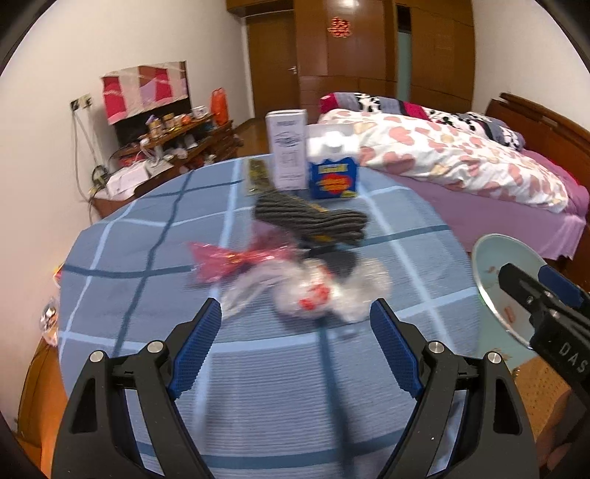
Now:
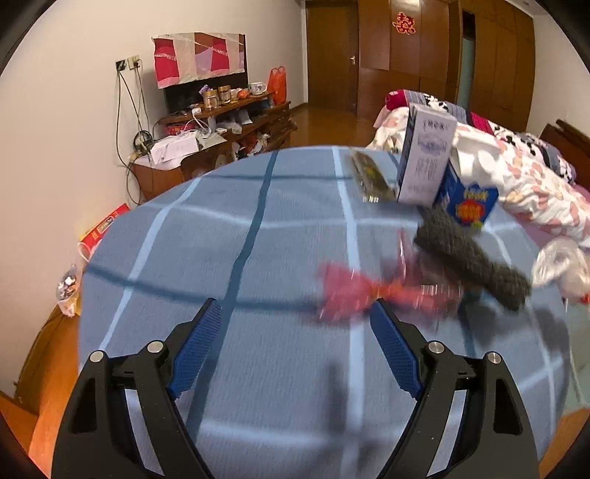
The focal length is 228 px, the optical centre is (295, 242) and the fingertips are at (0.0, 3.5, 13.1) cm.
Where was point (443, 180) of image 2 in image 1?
[306, 164]
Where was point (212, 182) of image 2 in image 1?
[145, 201]
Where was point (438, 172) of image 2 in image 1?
[300, 159]
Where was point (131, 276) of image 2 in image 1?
[91, 267]
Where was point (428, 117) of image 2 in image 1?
[277, 119]
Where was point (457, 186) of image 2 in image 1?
[312, 166]
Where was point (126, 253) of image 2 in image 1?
[87, 254]
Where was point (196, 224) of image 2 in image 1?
[131, 230]
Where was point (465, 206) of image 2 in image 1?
[327, 180]
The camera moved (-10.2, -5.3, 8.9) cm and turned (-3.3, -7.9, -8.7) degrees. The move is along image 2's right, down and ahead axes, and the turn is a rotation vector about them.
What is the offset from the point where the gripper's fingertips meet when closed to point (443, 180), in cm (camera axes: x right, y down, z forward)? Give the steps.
Match in image 1: (306, 164)
Lens distortion: too large to triangulate
Depth by eye ≈ 23.8 cm
Right of the camera ≈ 18.8 cm
Down from the camera ≈ -7.9 cm
From the fingertips = (right, down, depth) - fingertips = (18.8, -7.9, 23.8) - (0.0, 3.5, 13.1) = (18.8, -11.4, 10.7) cm
Would closing now pinch that exact spot? no
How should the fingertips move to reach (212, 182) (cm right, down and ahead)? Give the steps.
Match in image 1: (145, 201)
Lens distortion: too large to triangulate
Depth by eye ≈ 30.8 cm
Right of the camera ≈ -12.1 cm
Down from the camera ≈ -8.7 cm
From the fingertips = (right, down, depth) - fingertips = (-12.1, -8.7, 30.8) - (0.0, 3.5, 13.1) = (-12.1, -12.2, 17.7) cm
Would closing now pinch that exact spot? no
